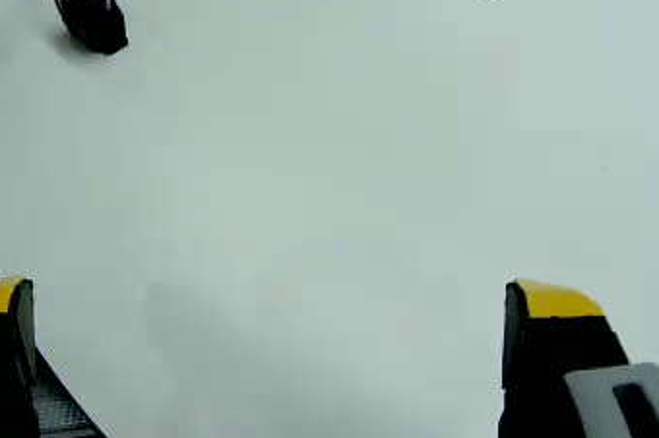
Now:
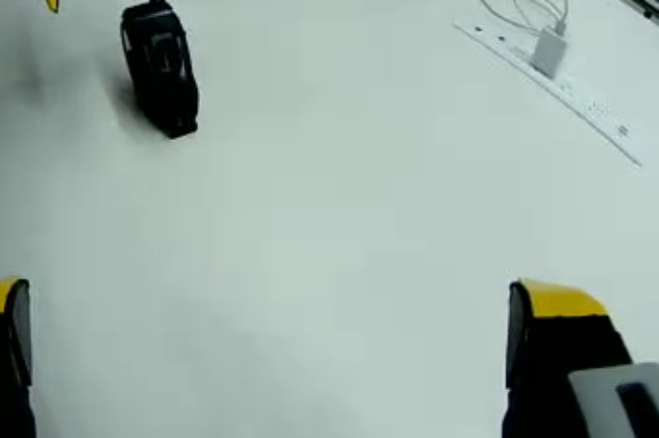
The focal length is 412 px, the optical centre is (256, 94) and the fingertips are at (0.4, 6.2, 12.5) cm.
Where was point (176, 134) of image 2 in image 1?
[111, 51]
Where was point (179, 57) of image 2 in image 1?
out of view
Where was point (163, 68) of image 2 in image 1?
out of view
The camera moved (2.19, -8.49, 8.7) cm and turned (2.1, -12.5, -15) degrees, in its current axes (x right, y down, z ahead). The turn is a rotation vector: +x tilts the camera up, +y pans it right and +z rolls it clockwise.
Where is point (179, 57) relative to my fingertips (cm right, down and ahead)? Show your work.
Same point in image 1: out of view, so can't triangulate
Depth by eye ≈ 30.6 cm
Right of the camera = (x - centre x) · depth / focal length = (179 - 256) · 30.6 / 412 = -5.7 cm
Down from the camera = (y - centre y) · depth / focal length = (57 - 94) · 30.6 / 412 = -2.7 cm
From the fingertips = (right, down, depth) - fingertips = (-5.7, -2.7, 30.6) - (0.4, 6.2, 12.5) = (-6.1, -8.9, 18.1) cm
Between the fingers? no
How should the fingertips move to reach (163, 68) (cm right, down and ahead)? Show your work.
Same point in image 1: out of view, so can't triangulate
Depth by eye ≈ 30.2 cm
Right of the camera = (x - centre x) · depth / focal length = (163 - 256) · 30.2 / 412 = -6.8 cm
Down from the camera = (y - centre y) · depth / focal length = (68 - 94) · 30.2 / 412 = -1.9 cm
From the fingertips = (right, down, depth) - fingertips = (-6.8, -1.9, 30.2) - (0.4, 6.2, 12.5) = (-7.2, -8.1, 17.7) cm
Between the fingers? no
